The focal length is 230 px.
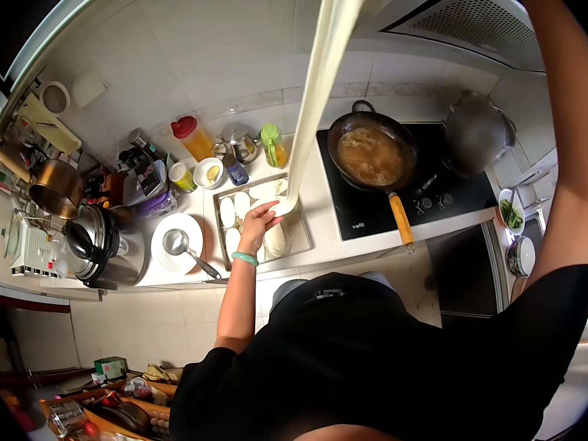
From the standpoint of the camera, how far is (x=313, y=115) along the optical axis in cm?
24.5

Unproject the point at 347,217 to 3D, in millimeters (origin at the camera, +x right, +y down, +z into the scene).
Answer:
(177, -9, 727)

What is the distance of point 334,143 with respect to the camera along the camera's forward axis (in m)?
0.710

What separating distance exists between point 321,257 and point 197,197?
506 millimetres

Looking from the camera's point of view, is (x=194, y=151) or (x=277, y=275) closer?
(x=194, y=151)

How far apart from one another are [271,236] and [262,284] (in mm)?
851

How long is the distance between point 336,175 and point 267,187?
24.4cm

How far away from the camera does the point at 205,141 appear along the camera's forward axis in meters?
0.766

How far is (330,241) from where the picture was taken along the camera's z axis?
0.724 metres

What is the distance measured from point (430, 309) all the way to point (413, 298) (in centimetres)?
16.1

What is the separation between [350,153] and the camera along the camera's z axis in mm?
712

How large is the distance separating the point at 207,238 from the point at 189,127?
1.262 ft

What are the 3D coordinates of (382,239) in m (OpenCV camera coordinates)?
(0.293, 0.065, 0.705)

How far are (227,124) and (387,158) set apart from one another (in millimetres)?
562

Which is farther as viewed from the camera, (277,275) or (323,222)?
(277,275)

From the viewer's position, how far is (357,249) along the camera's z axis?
714mm

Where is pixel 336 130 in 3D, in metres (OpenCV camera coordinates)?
(0.145, -0.308, 0.716)

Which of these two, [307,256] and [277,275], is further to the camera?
[277,275]

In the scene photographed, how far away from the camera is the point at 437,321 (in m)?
1.185

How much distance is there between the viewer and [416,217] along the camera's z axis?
1.026 m

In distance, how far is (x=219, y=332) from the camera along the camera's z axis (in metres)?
0.408
